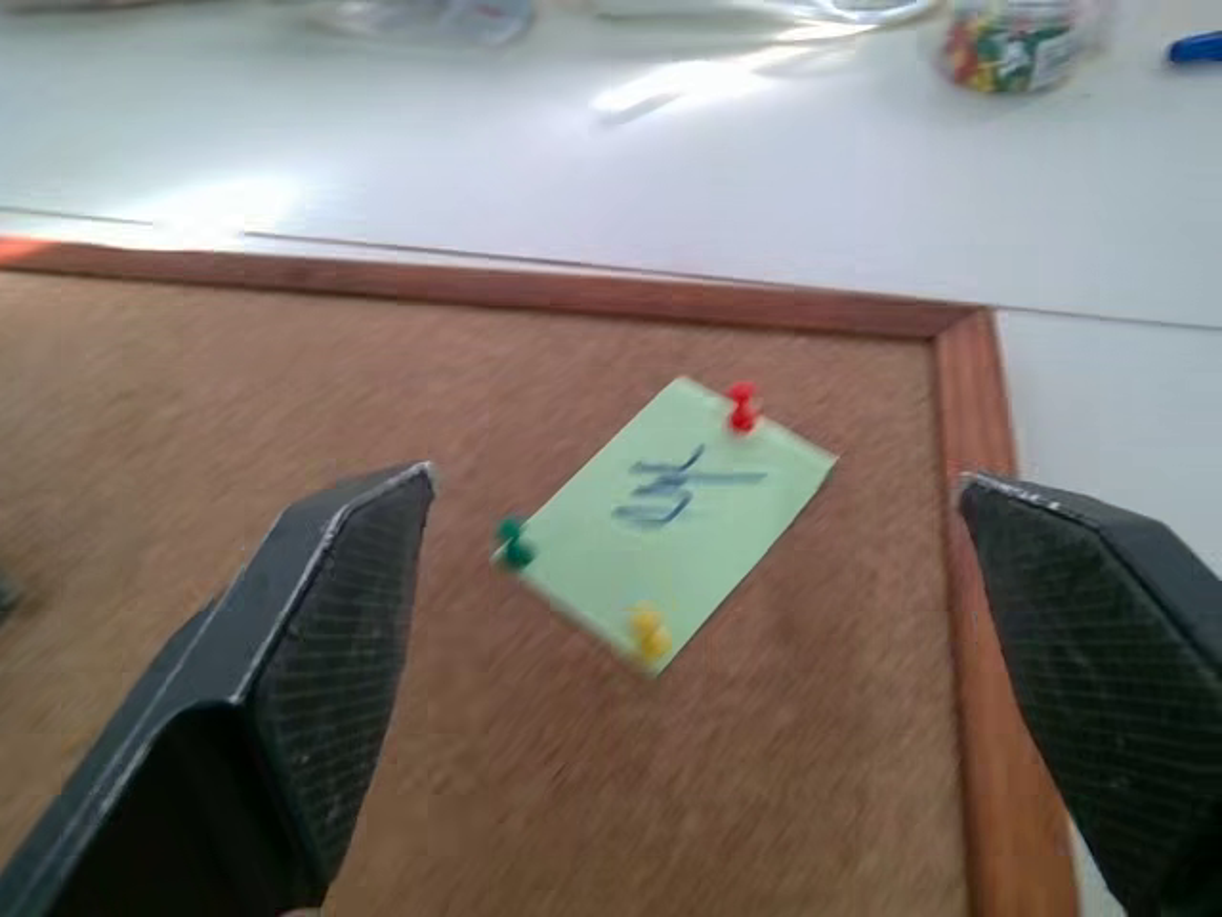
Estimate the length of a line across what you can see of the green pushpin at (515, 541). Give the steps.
True size ≈ 1.3 cm
Opposite edges: (512, 517), (519, 568)
Size in the image = √((519 − 512)² + (568 − 517)²) = 51 px
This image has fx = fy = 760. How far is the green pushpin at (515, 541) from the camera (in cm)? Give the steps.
Depth = focal length × true size ÷ size in the image = 760 × 1.3 ÷ 51 = 19.4 cm
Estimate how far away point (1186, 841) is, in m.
0.061
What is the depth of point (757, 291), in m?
0.241
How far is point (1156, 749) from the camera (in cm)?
6.4
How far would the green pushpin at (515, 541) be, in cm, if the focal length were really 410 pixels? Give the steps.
Depth = focal length × true size ÷ size in the image = 410 × 1.3 ÷ 51 = 10.5 cm
